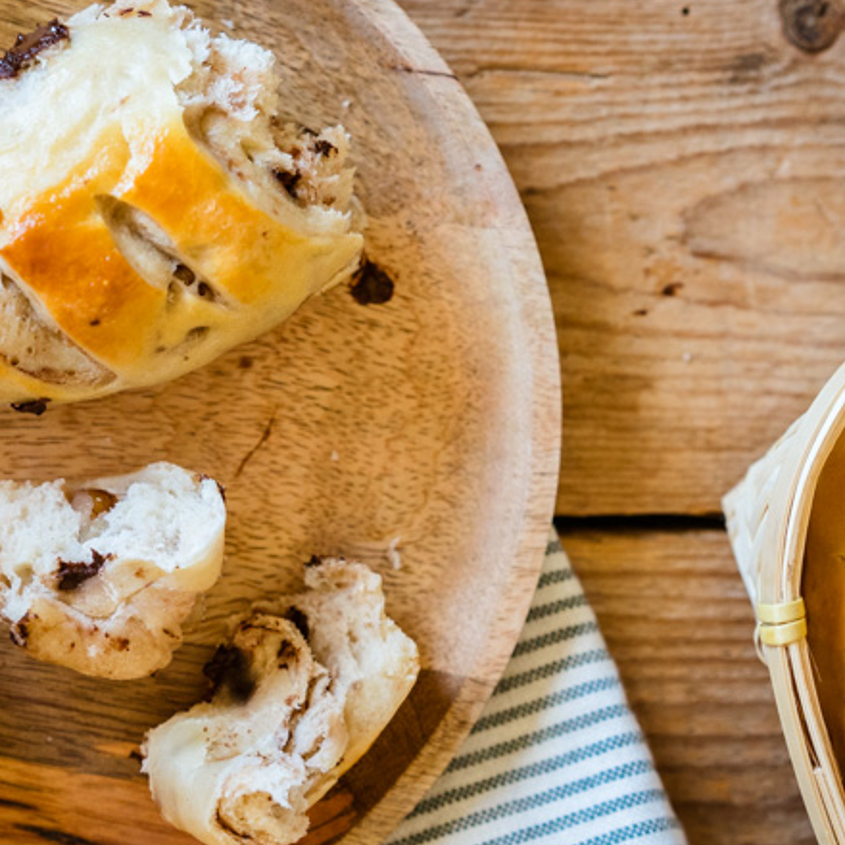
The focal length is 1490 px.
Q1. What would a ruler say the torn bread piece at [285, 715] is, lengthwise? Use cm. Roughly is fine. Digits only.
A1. 7

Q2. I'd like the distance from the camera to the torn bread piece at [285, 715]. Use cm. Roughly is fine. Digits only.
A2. 36

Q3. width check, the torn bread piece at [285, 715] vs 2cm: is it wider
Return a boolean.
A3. true

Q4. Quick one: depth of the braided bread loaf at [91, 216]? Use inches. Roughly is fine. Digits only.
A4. 13

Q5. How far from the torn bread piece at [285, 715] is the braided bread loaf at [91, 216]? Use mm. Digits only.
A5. 127

